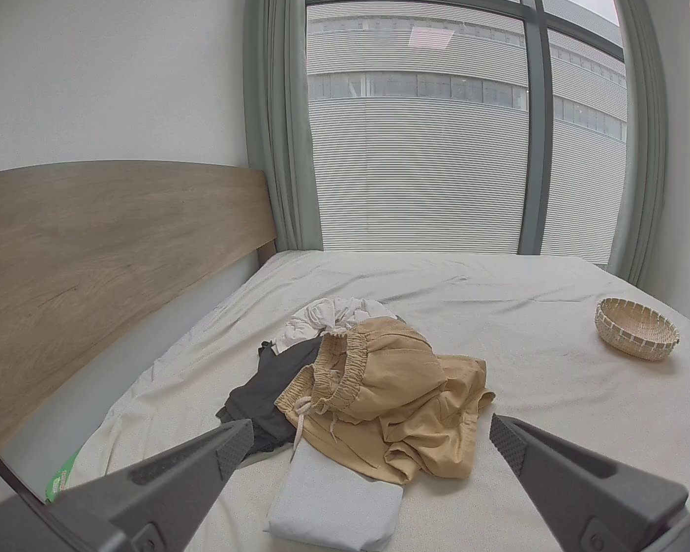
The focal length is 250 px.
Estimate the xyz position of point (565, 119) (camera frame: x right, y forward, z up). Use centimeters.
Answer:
(134.7, 110.9, 101.6)

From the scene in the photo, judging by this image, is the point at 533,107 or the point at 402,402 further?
the point at 533,107

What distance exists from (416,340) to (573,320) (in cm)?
64.2

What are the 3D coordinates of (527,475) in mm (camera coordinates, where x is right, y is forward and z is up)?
(58, 54, -63)

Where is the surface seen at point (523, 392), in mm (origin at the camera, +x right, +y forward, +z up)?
(347, 397, -225)

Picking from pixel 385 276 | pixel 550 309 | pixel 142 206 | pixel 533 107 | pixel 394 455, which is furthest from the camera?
pixel 533 107

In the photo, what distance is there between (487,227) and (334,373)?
1497 millimetres

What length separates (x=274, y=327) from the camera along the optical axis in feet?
2.20

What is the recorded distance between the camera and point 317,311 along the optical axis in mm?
623

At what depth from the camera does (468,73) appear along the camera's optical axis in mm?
1196

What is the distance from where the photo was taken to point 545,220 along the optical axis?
1.29 meters

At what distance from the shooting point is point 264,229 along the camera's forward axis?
131.8cm

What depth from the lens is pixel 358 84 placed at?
4.258 feet

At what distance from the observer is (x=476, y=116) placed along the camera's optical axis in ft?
4.19

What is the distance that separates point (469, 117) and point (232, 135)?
4.322ft

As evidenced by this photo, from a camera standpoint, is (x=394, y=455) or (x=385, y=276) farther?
(x=385, y=276)

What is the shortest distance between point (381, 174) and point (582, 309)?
3.989ft

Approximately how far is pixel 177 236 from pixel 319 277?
1.793 feet

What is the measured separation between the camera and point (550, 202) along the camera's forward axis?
1.28 metres

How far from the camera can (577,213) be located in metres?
1.27

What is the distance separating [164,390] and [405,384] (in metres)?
0.47

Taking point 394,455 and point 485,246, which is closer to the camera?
point 394,455

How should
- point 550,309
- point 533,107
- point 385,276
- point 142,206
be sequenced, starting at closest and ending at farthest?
point 142,206 → point 550,309 → point 385,276 → point 533,107
